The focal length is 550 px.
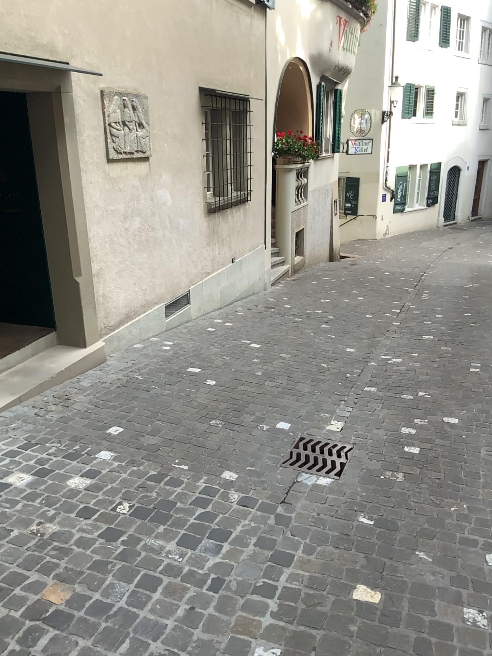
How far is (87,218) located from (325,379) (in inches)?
101

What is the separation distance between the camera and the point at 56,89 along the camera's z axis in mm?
4172

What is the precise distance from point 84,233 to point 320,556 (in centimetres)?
343

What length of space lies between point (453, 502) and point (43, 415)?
8.77ft

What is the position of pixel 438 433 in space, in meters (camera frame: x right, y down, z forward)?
(1.34, 0.78, 3.78)

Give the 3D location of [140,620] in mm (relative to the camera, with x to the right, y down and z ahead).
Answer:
(-387, 1114, 2029)

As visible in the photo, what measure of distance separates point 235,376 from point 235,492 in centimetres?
191

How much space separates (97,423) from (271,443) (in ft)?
3.92

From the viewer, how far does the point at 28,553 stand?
7.67 feet

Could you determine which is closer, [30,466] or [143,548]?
[143,548]

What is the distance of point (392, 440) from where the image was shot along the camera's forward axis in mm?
3678

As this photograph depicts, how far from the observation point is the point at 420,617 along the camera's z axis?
2078 millimetres

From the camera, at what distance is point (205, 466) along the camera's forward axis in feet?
10.6

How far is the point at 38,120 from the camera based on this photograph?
4.34 meters

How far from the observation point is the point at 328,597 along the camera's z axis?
2.18 metres

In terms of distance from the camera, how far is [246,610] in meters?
2.11

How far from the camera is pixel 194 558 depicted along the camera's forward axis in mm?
2387

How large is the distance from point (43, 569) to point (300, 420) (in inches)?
85.1

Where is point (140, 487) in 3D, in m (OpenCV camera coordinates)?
(-0.56, 0.90, 2.94)
